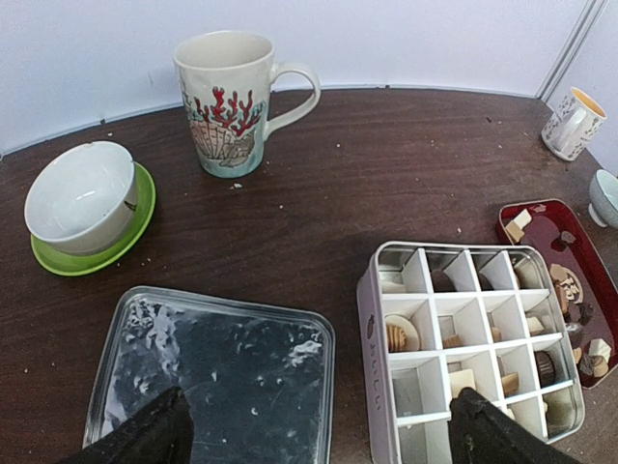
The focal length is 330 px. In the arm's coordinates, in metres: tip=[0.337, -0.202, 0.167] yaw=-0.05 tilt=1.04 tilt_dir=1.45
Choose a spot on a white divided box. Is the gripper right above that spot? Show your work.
White divided box: at (408, 382)
Where the gripper would land: (295, 428)
Offset right in the image ≈ 0.093 m
Offset up in the image ≈ 0.038 m
Image right, in the arm's axes = (cos(yaw), sin(yaw)) = (cos(-0.05), sin(-0.05)) = (0.999, -0.050)
Image up, in the arm's axes = (-sin(yaw), cos(yaw)) = (0.050, 0.999)
Move = offset right × image right + offset up × image up = 0.093 × (0.999, -0.050) + 0.038 × (0.050, 0.999) = (0.095, 0.033) m
New position = tip + move = (0.337, -0.202) + (0.095, 0.033) = (0.432, -0.169) m
Distance to move = √(0.095² + 0.033²) = 0.101 m
Lined up (within 0.02 m)? 0.101 ≥ 0.02, so no
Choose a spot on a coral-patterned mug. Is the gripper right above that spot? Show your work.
Coral-patterned mug: at (228, 72)
Where the gripper would land: (295, 428)
Offset right in the image ≈ -0.075 m
Offset up in the image ≈ 0.232 m
Image right, in the arm's axes = (cos(yaw), sin(yaw)) = (cos(-0.05), sin(-0.05)) = (0.999, -0.050)
Image up, in the arm's axes = (-sin(yaw), cos(yaw)) = (0.050, 0.999)
Move = offset right × image right + offset up × image up = -0.075 × (0.999, -0.050) + 0.232 × (0.050, 0.999) = (-0.063, 0.236) m
New position = tip + move = (0.337, -0.202) + (-0.063, 0.236) = (0.274, 0.034) m
Distance to move = √((-0.063)² + 0.236²) = 0.244 m
Lined up (within 0.02 m)? 0.244 ≥ 0.02, so no
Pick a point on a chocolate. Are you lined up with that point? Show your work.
Chocolate: at (546, 369)
Where the gripper would land: (295, 428)
Offset right in the image ≈ 0.228 m
Offset up in the image ≈ 0.031 m
Image right, in the arm's axes = (cos(yaw), sin(yaw)) = (cos(-0.05), sin(-0.05)) = (0.999, -0.050)
Image up, in the arm's axes = (-sin(yaw), cos(yaw)) = (0.050, 0.999)
Move = offset right × image right + offset up × image up = 0.228 × (0.999, -0.050) + 0.031 × (0.050, 0.999) = (0.229, 0.020) m
New position = tip + move = (0.337, -0.202) + (0.229, 0.020) = (0.566, -0.182) m
Distance to move = √(0.229² + 0.020²) = 0.230 m
Lined up (within 0.02 m)? 0.230 ≥ 0.02, so no
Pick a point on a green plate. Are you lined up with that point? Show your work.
Green plate: at (61, 263)
Where the gripper would land: (295, 428)
Offset right in the image ≈ -0.234 m
Offset up in the image ≈ 0.110 m
Image right, in the arm's axes = (cos(yaw), sin(yaw)) = (cos(-0.05), sin(-0.05)) = (0.999, -0.050)
Image up, in the arm's axes = (-sin(yaw), cos(yaw)) = (0.050, 0.999)
Move = offset right × image right + offset up × image up = -0.234 × (0.999, -0.050) + 0.110 × (0.050, 0.999) = (-0.228, 0.122) m
New position = tip + move = (0.337, -0.202) + (-0.228, 0.122) = (0.109, -0.080) m
Distance to move = √((-0.228)² + 0.122²) = 0.259 m
Lined up (within 0.02 m)? 0.259 ≥ 0.02, so no
